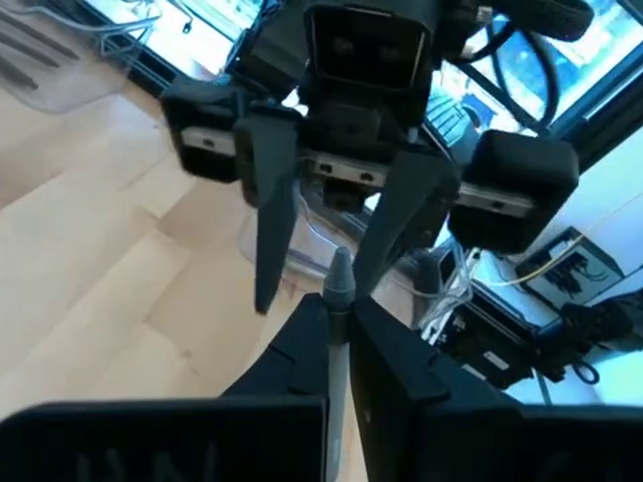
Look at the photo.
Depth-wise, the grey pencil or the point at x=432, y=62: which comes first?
The grey pencil
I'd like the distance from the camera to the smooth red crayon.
Not in frame
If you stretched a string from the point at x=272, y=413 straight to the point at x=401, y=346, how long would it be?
4.6cm
